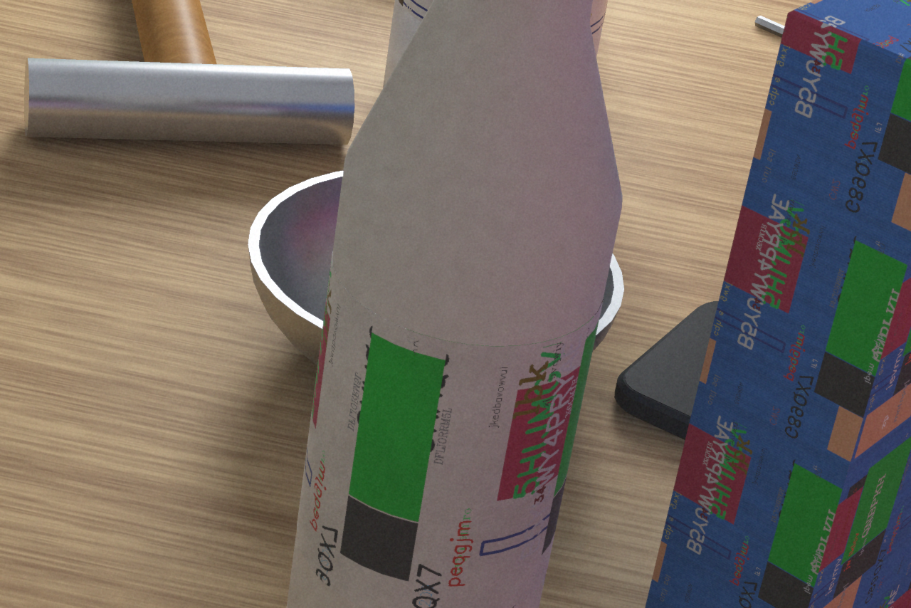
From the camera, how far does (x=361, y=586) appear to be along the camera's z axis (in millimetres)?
491

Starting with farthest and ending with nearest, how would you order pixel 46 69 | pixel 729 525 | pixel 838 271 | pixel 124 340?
pixel 46 69
pixel 124 340
pixel 729 525
pixel 838 271

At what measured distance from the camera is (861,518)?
51.9 cm

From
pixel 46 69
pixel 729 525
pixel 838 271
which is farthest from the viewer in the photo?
pixel 46 69

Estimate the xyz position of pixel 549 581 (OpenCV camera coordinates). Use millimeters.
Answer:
(25, 73, 576)

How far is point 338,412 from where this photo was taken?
1.567 ft

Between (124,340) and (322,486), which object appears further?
(124,340)

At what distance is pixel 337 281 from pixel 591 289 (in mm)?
54

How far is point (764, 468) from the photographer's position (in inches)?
20.12

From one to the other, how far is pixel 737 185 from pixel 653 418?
0.167 m

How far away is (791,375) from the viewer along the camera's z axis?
1.630 ft

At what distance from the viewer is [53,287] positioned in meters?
0.663

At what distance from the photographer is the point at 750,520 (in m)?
0.519

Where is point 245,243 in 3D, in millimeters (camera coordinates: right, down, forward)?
(-67, -20, 702)

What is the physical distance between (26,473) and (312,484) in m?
0.120

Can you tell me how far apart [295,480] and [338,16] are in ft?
1.008

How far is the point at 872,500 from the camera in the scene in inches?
20.46

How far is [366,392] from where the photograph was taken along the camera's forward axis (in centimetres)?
46.8

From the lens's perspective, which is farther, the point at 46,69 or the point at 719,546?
the point at 46,69

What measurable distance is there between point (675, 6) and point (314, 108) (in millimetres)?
226

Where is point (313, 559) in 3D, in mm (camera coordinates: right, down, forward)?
(-33, 59, 501)

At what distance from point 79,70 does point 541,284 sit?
325mm
